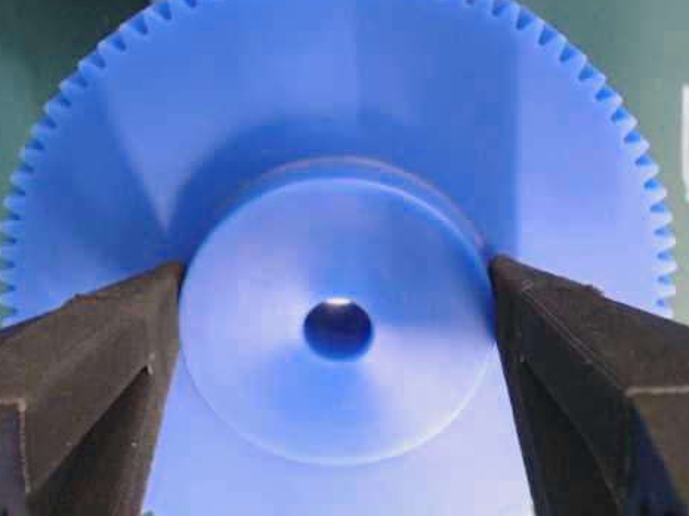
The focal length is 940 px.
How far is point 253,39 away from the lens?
0.481ft

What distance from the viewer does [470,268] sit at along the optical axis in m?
0.15

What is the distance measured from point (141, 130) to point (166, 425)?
1.95 inches

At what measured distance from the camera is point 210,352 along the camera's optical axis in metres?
0.15

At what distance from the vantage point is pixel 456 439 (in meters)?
0.16

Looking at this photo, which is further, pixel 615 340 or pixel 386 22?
pixel 386 22

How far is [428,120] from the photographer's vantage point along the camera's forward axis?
0.15 m

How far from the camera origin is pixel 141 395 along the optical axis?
14.3cm

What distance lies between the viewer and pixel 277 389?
15.1 centimetres

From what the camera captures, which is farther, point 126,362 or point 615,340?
point 126,362

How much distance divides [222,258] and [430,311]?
3.3 centimetres

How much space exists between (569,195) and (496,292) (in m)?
0.02

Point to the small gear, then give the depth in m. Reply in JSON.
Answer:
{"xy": [334, 290], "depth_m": 0.146}

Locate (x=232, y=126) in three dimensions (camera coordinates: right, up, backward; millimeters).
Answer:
(-18, 21, -151)

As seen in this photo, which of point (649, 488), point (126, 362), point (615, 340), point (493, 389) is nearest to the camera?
point (649, 488)

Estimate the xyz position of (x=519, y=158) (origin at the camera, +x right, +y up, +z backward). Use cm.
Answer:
(2.8, 1.6, -15.2)

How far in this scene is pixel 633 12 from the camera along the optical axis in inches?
9.66
